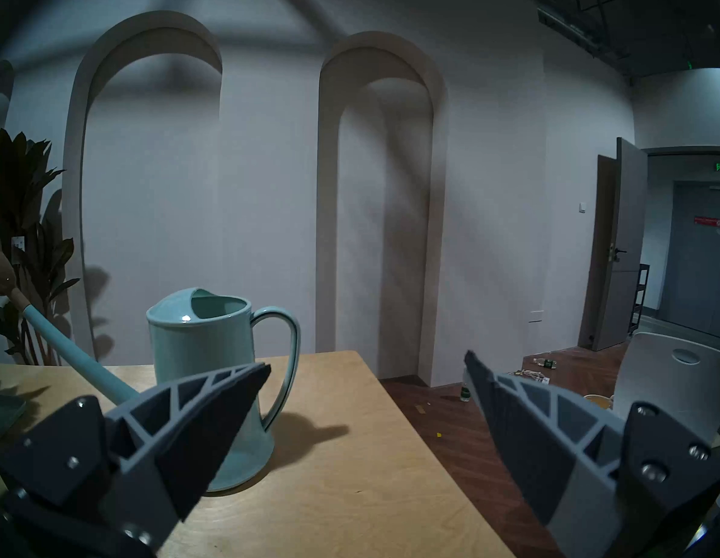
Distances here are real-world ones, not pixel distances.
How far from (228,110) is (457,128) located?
1.31 m

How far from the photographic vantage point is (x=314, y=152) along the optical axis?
1.51 meters

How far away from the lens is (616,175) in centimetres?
237.7

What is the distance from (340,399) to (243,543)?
288 mm

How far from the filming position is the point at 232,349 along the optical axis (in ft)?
1.00

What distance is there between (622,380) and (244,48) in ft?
7.05

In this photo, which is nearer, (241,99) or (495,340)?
(241,99)

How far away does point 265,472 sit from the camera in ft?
1.12

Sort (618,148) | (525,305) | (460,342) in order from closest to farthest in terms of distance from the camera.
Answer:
(460,342), (525,305), (618,148)

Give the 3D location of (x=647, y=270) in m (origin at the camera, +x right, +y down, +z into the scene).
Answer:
(3.318, -0.105, 2.843)

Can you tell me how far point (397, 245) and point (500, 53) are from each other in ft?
4.93

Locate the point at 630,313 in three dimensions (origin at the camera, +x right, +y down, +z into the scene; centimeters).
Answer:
(288.1, 35.7, 269.5)

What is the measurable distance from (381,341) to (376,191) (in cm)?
100.0

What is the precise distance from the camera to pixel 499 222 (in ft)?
6.35

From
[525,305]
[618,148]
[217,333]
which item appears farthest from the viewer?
[618,148]

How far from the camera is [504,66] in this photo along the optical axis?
1.78m

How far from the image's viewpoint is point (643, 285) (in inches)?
111.04

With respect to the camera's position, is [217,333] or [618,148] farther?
[618,148]

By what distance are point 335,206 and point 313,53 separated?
2.749 feet

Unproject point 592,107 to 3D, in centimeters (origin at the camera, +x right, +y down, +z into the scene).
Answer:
(225.0, -167.5, 239.6)

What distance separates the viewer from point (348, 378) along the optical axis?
0.59m

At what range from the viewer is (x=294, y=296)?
1.59m

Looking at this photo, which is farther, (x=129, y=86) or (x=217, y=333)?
(x=129, y=86)
